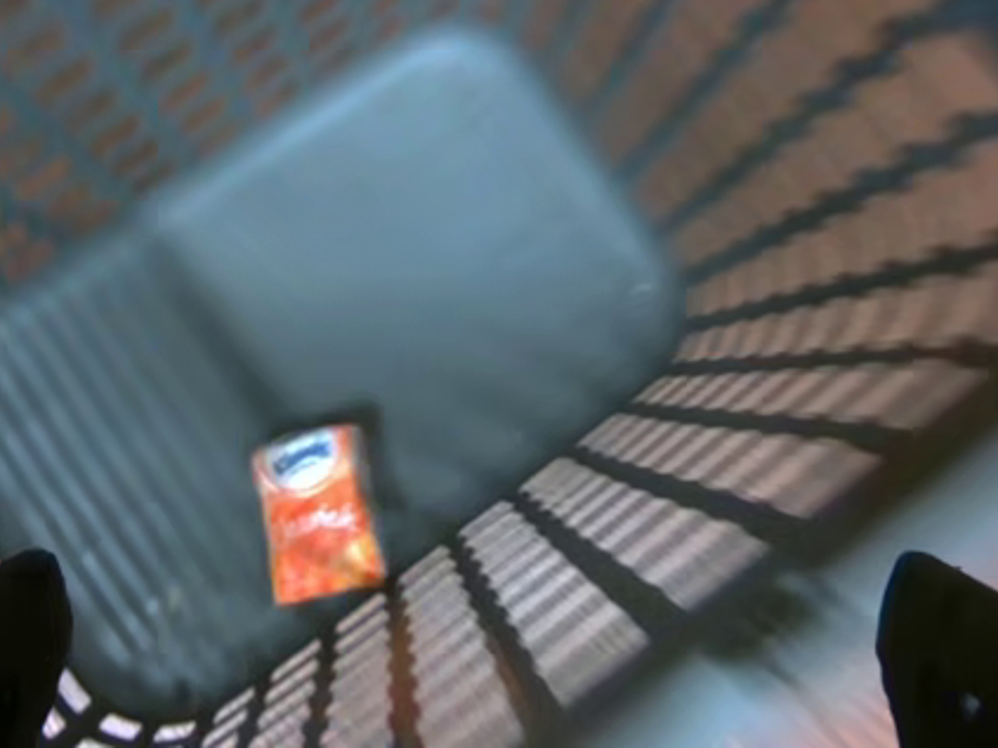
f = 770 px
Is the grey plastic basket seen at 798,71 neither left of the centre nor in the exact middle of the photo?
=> yes
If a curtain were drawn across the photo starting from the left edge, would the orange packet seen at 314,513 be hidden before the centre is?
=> yes
